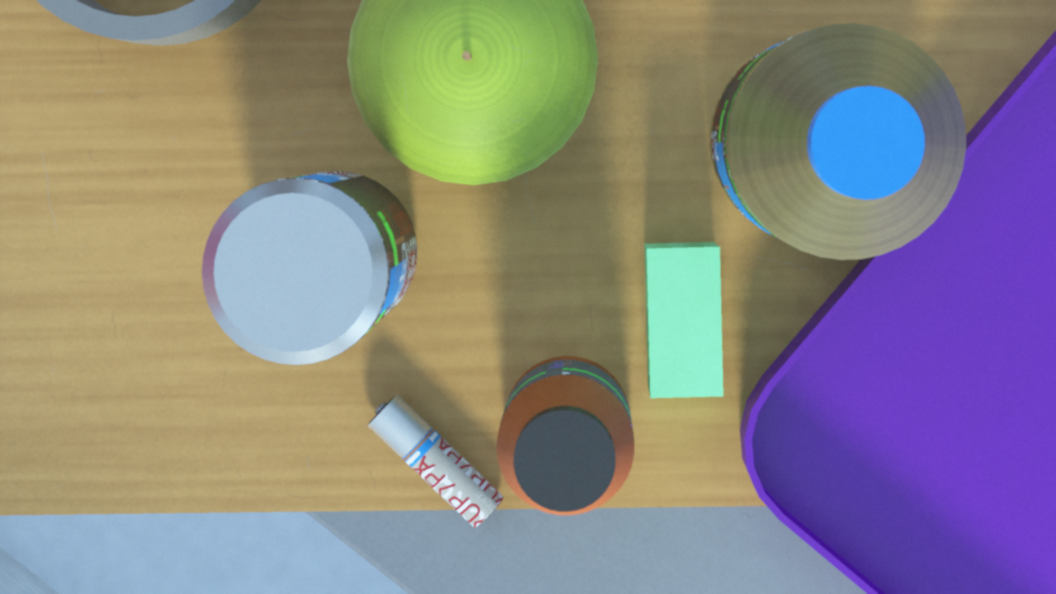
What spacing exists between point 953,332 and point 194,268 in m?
0.25

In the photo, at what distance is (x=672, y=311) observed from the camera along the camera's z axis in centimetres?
81.8

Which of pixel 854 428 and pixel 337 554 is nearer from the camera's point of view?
pixel 854 428

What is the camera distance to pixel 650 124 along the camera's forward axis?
85.0cm

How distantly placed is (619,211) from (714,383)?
71mm

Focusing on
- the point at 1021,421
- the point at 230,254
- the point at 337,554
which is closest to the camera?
the point at 230,254

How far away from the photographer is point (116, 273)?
857 mm

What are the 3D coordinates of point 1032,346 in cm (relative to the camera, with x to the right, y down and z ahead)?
(16.8, 1.6, 84.9)

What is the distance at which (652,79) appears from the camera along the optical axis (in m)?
0.85

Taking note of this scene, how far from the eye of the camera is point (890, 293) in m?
0.85

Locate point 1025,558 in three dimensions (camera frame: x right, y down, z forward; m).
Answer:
(0.166, 0.087, 0.853)

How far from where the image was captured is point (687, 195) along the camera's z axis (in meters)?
0.85

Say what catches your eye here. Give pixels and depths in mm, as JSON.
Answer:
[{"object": "can", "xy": [308, 265], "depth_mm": 721}, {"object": "bottle", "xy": [840, 141], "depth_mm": 676}]

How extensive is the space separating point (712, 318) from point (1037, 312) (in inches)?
4.49

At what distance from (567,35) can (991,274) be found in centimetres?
17.0

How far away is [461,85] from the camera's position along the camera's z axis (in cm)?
77.8

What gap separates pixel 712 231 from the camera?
0.85 m
